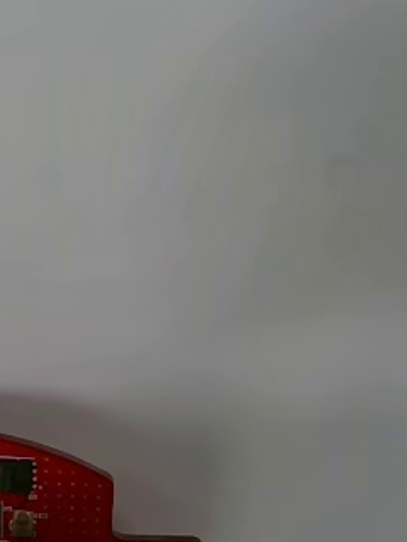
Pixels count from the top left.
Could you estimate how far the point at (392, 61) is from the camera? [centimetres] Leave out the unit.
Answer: 10.6
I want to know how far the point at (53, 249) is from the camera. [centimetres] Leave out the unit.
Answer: 10.4
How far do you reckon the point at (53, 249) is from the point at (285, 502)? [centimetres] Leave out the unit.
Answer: 6.5
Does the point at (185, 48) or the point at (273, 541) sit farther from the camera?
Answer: point at (273, 541)
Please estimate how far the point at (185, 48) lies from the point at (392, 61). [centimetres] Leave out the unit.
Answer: 3.2
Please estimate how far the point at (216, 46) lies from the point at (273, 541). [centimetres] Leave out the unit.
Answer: 9.1
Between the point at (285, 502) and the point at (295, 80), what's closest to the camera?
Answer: point at (295, 80)
